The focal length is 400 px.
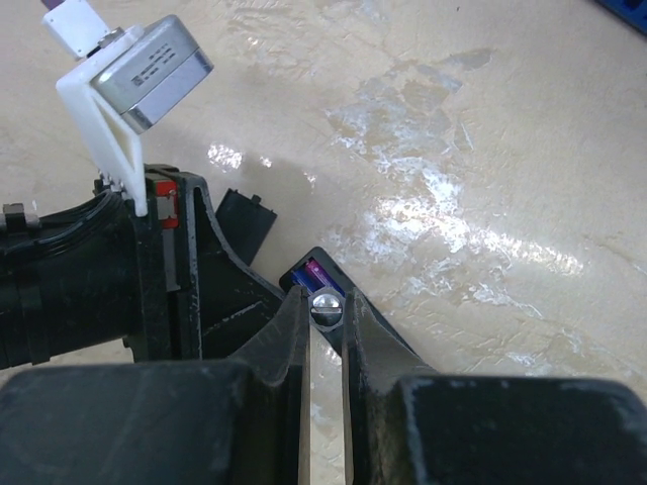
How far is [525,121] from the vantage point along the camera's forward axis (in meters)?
0.257

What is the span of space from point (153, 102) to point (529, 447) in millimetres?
157

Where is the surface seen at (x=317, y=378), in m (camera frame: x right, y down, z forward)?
(-0.009, 0.087, 0.267)

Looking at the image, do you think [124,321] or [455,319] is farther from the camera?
[455,319]

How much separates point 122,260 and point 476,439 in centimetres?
16.4

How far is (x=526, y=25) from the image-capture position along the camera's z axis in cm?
25.9

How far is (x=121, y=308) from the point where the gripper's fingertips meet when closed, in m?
0.088

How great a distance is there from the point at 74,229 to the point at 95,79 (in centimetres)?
5.7

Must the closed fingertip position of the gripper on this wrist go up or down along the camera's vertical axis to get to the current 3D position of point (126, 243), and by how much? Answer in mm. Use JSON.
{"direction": "up", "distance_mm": 20}

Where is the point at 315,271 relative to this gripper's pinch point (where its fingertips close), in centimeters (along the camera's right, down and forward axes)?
(-0.9, -0.3, 10.8)

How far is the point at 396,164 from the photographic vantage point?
266 mm

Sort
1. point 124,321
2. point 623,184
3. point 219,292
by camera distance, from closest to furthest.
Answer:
point 124,321
point 219,292
point 623,184

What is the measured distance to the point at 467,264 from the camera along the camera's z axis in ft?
0.846

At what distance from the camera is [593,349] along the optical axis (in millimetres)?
247

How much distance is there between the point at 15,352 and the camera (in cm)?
14.7

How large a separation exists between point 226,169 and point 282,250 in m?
0.070

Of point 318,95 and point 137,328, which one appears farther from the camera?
point 318,95

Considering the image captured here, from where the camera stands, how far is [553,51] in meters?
0.257

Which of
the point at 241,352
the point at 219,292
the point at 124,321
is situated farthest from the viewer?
the point at 219,292

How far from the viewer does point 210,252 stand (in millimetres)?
189

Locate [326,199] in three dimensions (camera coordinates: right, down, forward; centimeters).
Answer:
(-0.4, -3.3, 27.0)

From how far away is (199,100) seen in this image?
0.931ft

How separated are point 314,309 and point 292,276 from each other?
0.134 metres

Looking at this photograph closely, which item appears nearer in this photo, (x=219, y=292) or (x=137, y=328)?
(x=137, y=328)

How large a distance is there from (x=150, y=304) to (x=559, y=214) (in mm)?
242

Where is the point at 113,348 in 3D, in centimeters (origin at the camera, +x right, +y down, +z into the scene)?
(-15.7, 7.2, 28.5)

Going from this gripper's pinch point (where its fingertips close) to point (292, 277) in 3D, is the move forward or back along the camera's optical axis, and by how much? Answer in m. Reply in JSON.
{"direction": "forward", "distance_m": 0.111}
